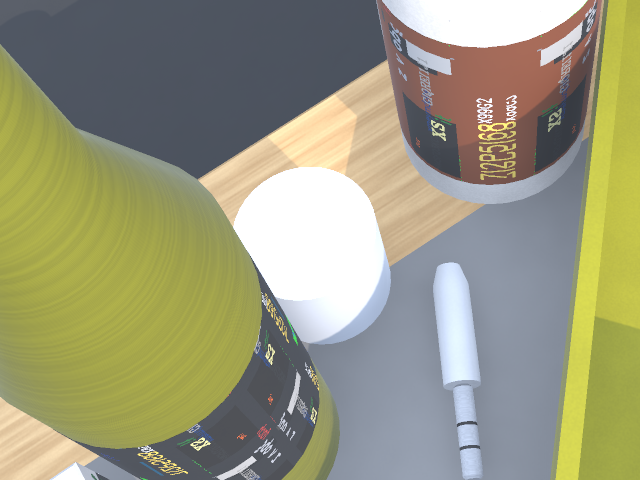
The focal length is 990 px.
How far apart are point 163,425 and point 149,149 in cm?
71.6

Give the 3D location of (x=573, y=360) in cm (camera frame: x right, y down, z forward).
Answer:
(6.3, 3.0, 24.6)

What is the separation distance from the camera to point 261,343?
8.76 inches

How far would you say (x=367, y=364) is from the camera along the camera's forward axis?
33.3cm

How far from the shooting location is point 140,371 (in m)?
0.19

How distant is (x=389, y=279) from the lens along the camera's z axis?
340 mm

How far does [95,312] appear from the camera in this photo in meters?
0.17

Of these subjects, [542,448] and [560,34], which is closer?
[560,34]

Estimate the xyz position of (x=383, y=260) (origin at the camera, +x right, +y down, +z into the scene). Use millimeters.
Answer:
(21, 7, 324)

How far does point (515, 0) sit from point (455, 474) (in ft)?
0.49

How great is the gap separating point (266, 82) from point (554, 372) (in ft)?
2.10

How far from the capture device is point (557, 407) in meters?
0.32

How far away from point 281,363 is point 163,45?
1.988 ft

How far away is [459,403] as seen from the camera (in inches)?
12.35

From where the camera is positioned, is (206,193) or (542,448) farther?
(542,448)

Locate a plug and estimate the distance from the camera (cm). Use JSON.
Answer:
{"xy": [459, 359], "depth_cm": 31.6}

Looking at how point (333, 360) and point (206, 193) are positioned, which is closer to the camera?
point (206, 193)

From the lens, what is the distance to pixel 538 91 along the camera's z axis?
0.29 meters
